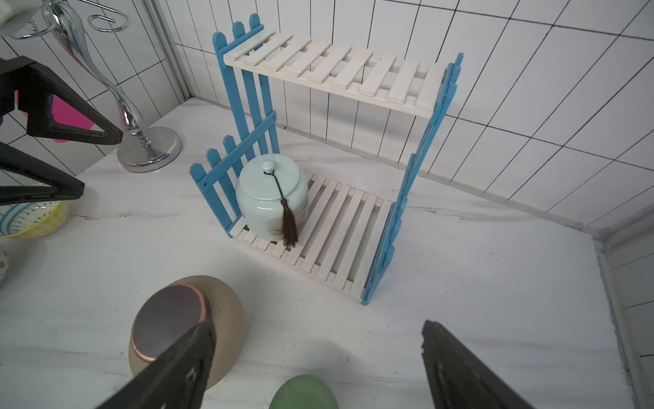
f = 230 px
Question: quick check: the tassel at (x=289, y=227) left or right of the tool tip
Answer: left

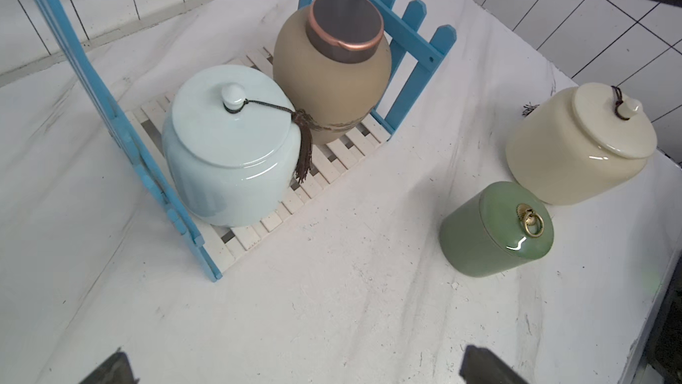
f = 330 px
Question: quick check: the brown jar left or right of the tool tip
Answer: right

